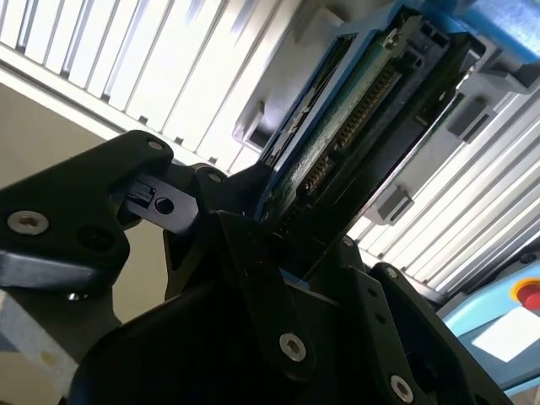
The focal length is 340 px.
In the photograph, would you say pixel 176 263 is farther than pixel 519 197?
No

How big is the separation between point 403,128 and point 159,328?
8.3cm

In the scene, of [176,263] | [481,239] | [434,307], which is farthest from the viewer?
[434,307]

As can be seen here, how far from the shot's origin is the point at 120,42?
1.016 feet

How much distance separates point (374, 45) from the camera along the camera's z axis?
0.353ft

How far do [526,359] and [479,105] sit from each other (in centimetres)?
37.7

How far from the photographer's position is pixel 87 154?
92mm

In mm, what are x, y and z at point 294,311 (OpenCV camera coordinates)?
(6, 25, 75)

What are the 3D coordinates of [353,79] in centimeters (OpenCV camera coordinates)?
(2.8, -4.0, 11.1)

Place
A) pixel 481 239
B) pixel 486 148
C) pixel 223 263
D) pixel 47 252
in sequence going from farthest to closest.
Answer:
pixel 481 239, pixel 486 148, pixel 223 263, pixel 47 252

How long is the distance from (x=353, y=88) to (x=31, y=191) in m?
0.093

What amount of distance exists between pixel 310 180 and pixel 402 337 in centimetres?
5.6

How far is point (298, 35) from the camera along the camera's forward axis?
0.297 metres

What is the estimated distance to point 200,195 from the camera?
0.107 metres

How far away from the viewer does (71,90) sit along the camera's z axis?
33.4cm

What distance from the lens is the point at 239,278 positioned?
0.250ft

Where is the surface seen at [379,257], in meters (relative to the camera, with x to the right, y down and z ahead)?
(0.140, 0.072, 0.424)

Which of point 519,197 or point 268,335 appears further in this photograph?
point 519,197

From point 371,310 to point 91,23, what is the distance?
1.129 ft

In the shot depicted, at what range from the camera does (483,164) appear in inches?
14.05

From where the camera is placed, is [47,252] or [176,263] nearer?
[47,252]

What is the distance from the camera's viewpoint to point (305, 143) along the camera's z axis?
124 mm
